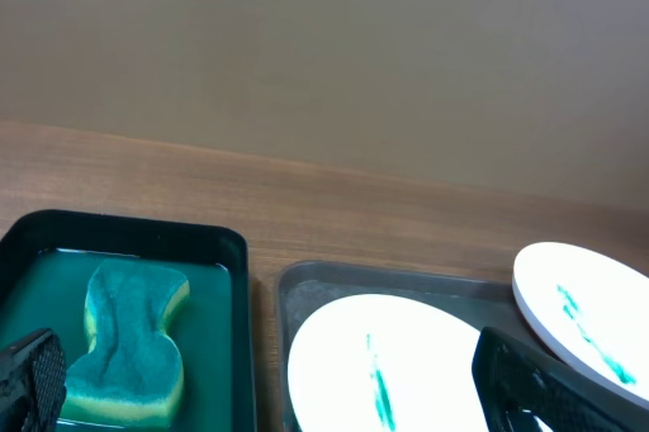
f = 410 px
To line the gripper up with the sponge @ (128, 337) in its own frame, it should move 9 cm left and 12 cm down.
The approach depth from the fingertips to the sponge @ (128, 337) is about 12 cm.
